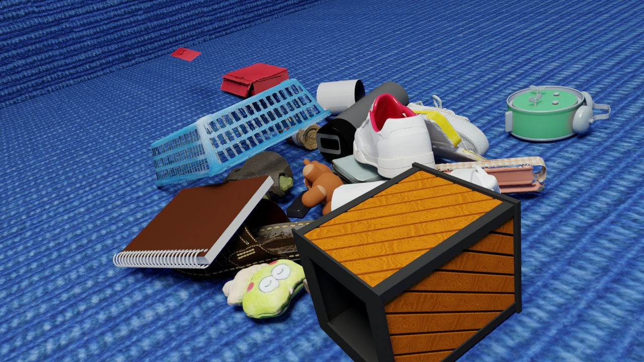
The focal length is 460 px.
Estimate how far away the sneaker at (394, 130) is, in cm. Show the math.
Opposite edges: (388, 93), (388, 178)
Actual span parallel to the image plane ≈ 12.9 cm
Apparent span = 178 - 93 = 85 px
Distance = focal length · actual span / apparent span = 460 · 12.9 / 85 = 69.8 cm
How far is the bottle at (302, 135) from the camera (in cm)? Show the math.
Opposite edges: (285, 139), (316, 139)
Actual span parallel to the image plane ≈ 6.6 cm
Apparent span = 316 - 285 = 31 px
Distance = focal length · actual span / apparent span = 460 · 6.6 / 31 = 97.9 cm
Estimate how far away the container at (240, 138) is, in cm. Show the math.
Opposite edges: (155, 183), (316, 99)
Actual span parallel to the image plane ≈ 35.0 cm
Apparent span = √((316 - 155)² + (183 - 99)²) = 182 px
Distance = focal length · actual span / apparent span = 460 · 35.0 / 182 = 88.5 cm
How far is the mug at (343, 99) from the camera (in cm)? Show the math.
Opposite edges: (316, 95), (365, 95)
Actual span parallel to the image plane ≈ 11.7 cm
Apparent span = 365 - 316 = 49 px
Distance = focal length · actual span / apparent span = 460 · 11.7 / 49 = 109.8 cm
